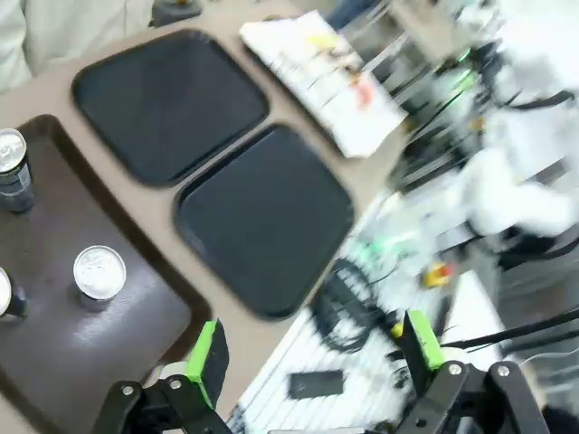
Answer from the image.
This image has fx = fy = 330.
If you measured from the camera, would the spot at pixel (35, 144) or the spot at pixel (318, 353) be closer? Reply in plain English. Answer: The spot at pixel (35, 144) is closest.
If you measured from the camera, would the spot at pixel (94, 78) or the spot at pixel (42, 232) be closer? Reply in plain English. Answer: The spot at pixel (42, 232) is closest.
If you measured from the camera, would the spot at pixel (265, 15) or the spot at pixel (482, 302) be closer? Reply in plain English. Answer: The spot at pixel (265, 15) is closest.
